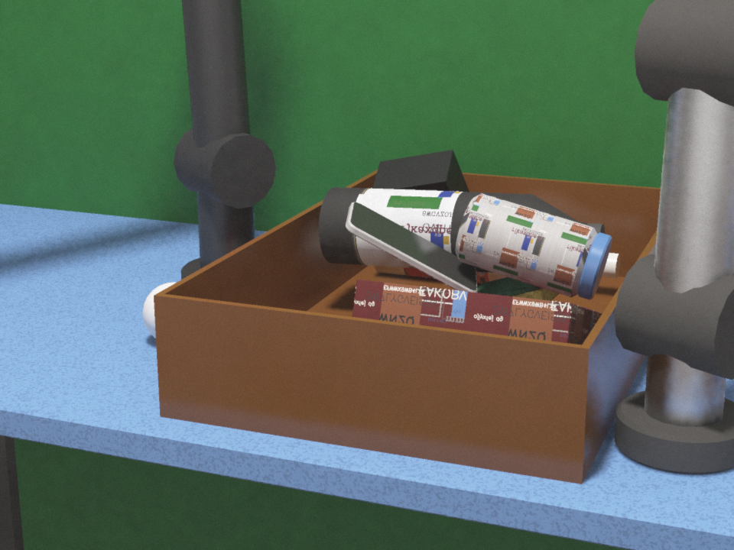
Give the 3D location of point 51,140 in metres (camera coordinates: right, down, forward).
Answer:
(-0.481, -0.206, 1.941)

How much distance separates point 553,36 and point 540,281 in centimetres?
46.3

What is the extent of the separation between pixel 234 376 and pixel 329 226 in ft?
1.046

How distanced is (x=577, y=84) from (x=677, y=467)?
68.0cm

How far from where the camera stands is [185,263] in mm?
1687

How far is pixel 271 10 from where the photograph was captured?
1747mm

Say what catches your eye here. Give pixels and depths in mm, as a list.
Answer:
- phone (410, 248): 1296 mm

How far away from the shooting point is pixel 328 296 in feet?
5.052

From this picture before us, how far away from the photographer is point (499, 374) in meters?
1.058

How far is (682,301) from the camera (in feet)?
3.448

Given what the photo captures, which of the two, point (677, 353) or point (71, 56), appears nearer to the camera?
point (677, 353)

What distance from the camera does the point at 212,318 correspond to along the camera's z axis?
45.06 inches

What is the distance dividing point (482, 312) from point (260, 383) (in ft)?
0.689

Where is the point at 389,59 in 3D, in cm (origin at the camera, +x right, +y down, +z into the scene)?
(3.0, -28.9, 170.2)

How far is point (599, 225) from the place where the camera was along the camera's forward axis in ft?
4.440

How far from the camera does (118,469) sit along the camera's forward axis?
6.786 ft

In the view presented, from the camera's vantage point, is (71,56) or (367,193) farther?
(71,56)

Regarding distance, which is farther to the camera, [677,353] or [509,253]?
[509,253]
